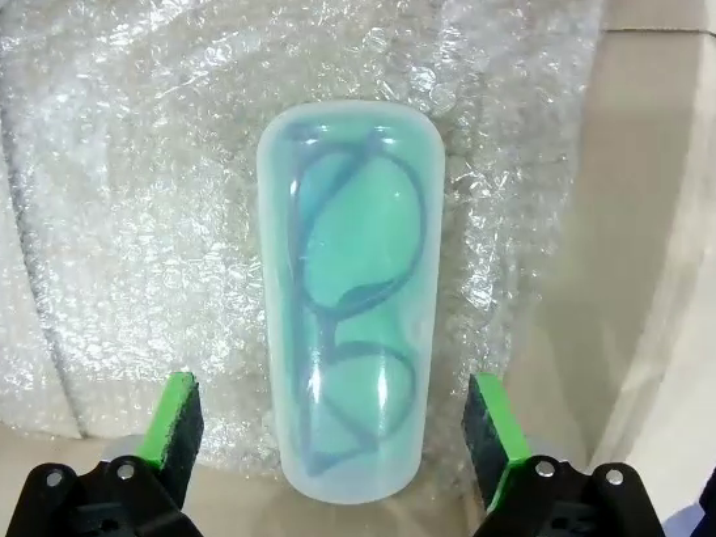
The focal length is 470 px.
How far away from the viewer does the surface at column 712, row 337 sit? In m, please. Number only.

0.111

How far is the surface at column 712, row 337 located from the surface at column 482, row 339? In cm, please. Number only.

9.0

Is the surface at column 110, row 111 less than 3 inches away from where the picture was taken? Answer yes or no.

no

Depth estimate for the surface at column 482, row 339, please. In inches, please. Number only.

7.1

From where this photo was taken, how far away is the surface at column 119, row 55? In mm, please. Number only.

147

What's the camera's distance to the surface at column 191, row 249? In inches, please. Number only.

7.0

